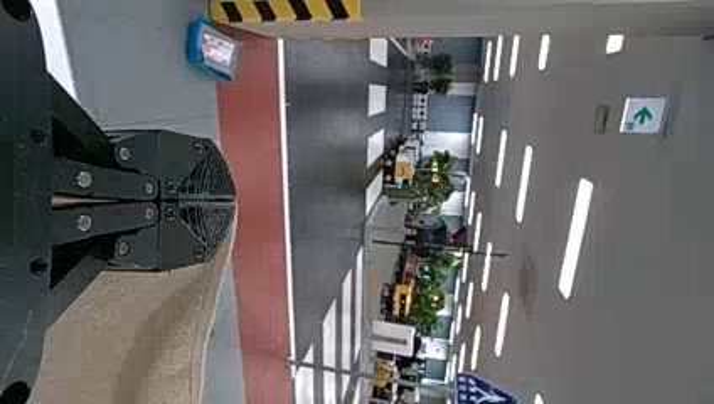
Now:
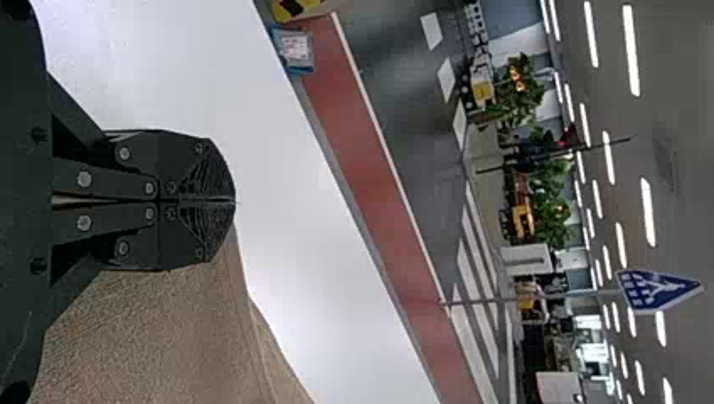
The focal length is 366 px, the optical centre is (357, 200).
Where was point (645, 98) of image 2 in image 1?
[524, 226]
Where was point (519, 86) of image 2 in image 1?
[435, 178]
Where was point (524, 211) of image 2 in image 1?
[406, 291]
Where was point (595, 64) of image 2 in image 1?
[497, 184]
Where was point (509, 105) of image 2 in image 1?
[422, 191]
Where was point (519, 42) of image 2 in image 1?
[448, 142]
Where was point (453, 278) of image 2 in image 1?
[313, 338]
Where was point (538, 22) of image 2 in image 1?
[467, 132]
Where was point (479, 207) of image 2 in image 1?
[365, 275]
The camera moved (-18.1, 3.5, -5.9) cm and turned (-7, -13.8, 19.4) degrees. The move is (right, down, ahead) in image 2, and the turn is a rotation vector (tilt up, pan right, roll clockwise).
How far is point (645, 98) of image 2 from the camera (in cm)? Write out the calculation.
In image 1: (524, 226)
Lens distortion: small
Without the rotation = (524, 226) rotated by (7, 13.8, -19.4) degrees = (638, 99)
Shift in x = 638 − 645 = -7 px, too small to triangulate
Depth ≈ 499.8 cm
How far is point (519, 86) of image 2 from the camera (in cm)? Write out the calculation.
In image 1: (435, 178)
Lens distortion: small
Without the rotation = (435, 178) rotated by (7, 13.8, -19.4) degrees = (514, 86)
Shift in x = 514 − 519 = -5 px, too small to triangulate
Depth ≈ 826.0 cm
